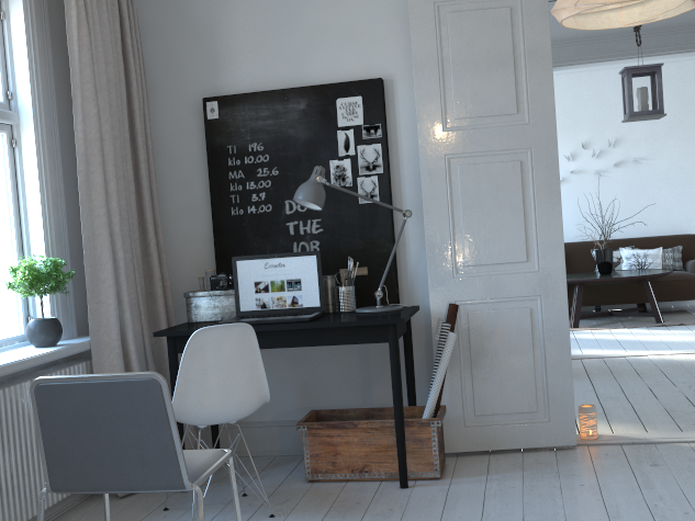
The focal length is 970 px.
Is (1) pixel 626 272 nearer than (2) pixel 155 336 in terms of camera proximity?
No

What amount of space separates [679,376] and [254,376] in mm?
3799

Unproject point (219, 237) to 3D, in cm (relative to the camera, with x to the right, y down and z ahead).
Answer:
(-68, -12, 510)

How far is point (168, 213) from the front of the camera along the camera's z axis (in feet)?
17.1

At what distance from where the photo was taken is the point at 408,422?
14.4ft

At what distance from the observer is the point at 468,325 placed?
481cm

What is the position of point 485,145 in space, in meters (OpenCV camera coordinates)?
(0.67, -0.56, 4.78)

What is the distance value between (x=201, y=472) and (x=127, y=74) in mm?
2592

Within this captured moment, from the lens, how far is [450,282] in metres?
4.80

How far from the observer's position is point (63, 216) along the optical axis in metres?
4.53

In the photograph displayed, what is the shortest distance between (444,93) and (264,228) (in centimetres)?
114

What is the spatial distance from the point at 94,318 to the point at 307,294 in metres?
1.02

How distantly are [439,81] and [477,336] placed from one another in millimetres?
1254

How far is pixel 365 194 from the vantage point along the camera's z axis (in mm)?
4957

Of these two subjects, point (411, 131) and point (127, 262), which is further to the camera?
point (411, 131)

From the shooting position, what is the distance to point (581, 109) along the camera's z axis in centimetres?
1162

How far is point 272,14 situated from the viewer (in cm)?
506

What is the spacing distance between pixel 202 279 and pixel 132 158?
2.34ft

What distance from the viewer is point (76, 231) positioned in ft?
15.4

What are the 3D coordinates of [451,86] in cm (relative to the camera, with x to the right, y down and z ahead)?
(50, -85, 478)

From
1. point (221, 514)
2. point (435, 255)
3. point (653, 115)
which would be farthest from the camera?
point (653, 115)

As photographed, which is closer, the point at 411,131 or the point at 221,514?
the point at 221,514

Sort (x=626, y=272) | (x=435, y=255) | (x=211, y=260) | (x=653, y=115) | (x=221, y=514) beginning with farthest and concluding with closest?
(x=626, y=272)
(x=653, y=115)
(x=211, y=260)
(x=435, y=255)
(x=221, y=514)
